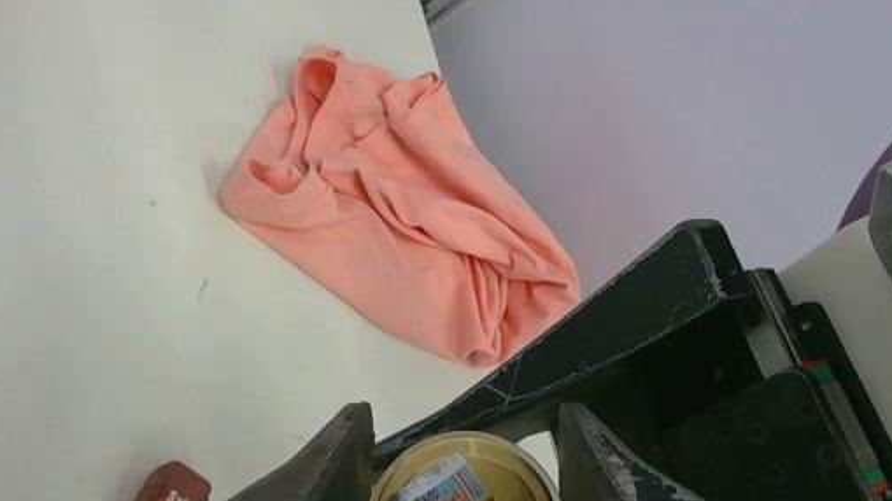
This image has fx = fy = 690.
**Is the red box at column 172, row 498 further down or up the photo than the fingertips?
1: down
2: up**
1

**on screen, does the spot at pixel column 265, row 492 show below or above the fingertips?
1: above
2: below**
2

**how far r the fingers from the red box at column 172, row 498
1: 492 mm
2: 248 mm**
2

